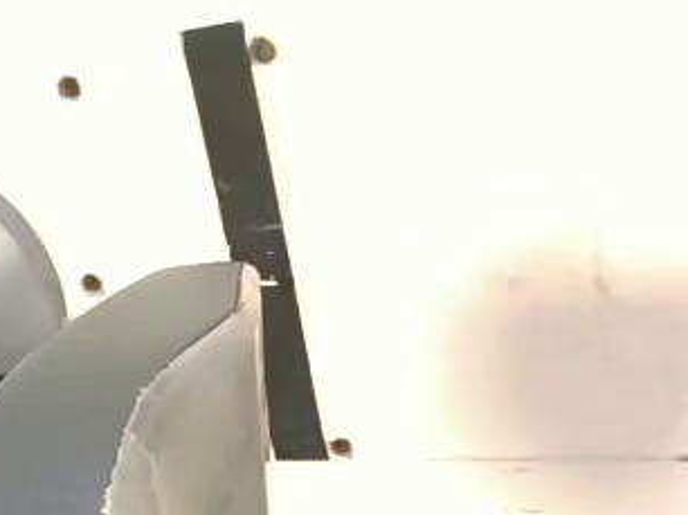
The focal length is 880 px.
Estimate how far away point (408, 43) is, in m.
0.244
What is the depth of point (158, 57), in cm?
26.5
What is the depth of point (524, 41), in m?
0.236
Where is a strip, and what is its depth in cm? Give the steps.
Location: (257, 221)
Endpoints: (213, 26), (307, 459)
Span in the image = sqrt((307 - 213)^2 + (459 - 26)^2) = 443 px
Physical span: about 14.9 cm
Depth = focal length * physical span / span in the image = 880 * 14.9 / 443 = 29.6 cm
